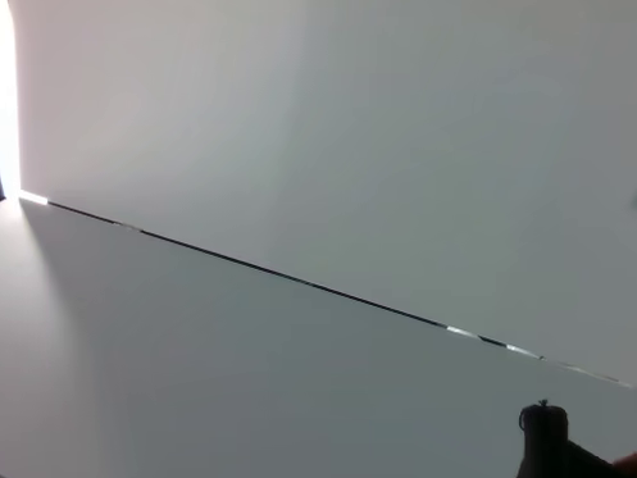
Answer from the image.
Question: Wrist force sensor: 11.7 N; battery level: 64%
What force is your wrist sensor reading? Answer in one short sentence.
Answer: My wrist force sensor reads 11.7 N.

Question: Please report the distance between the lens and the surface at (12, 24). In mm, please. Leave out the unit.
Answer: 941

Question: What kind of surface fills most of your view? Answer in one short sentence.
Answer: Most of my view is a smooth, plain, pale grey surface crossed by a thin line.

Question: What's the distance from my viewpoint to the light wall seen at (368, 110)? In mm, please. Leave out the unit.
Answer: 782

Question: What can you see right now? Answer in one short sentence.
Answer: I see plain pale grey surfaces, a thin slanted line between them, a bright strip at the left edge and a dark object at the bottom right.

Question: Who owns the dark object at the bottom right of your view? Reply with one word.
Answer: Unknown

